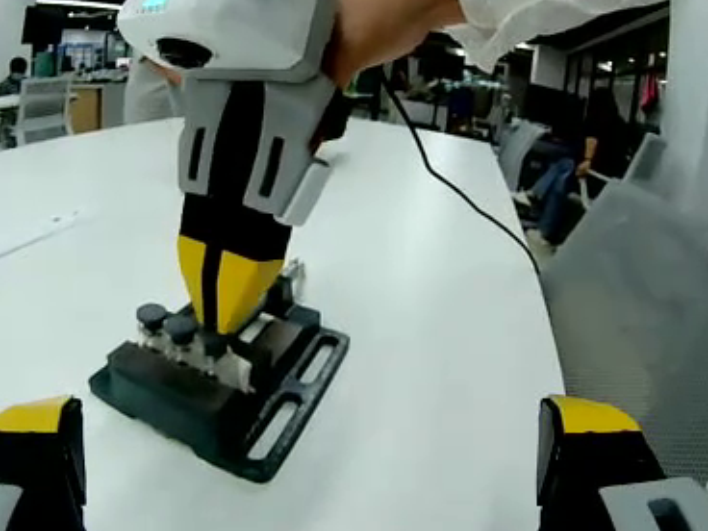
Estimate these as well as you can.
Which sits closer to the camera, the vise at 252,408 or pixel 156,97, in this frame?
the vise at 252,408

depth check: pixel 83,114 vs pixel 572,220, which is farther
pixel 83,114

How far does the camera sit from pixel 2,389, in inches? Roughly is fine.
8 inches

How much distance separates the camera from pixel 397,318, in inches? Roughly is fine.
15 inches

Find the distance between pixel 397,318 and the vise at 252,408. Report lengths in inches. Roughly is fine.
8 inches

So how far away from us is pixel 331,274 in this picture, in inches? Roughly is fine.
18 inches

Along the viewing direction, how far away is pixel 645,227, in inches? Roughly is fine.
13 inches

